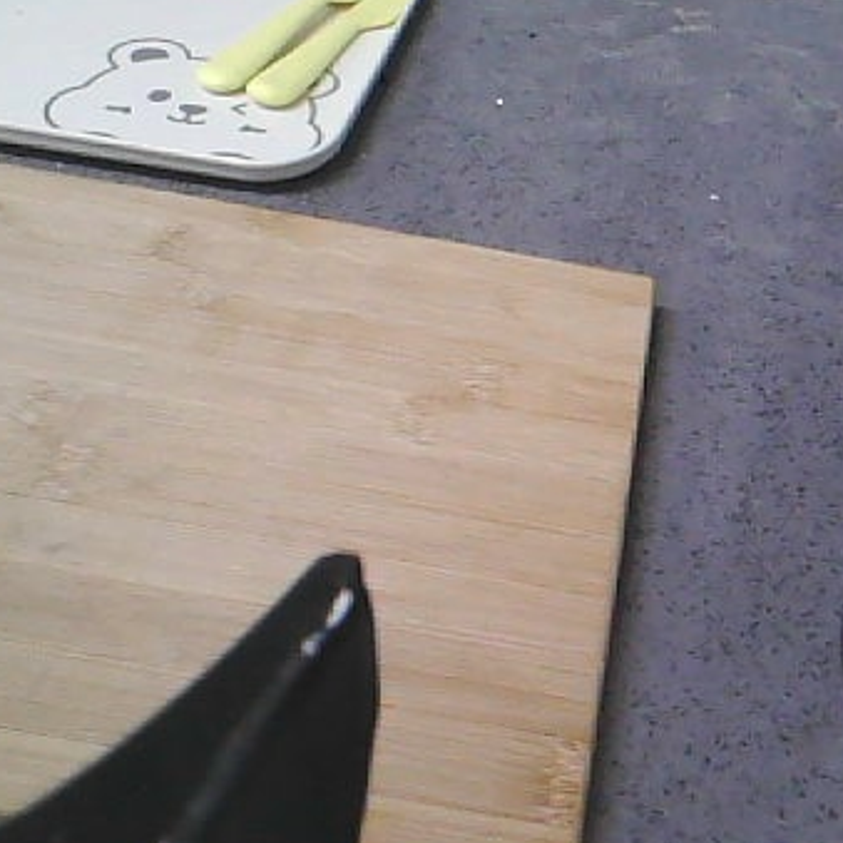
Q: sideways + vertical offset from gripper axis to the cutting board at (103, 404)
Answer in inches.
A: Left 6.1 in; down 3.6 in
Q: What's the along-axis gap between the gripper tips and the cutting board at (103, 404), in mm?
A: 238 mm
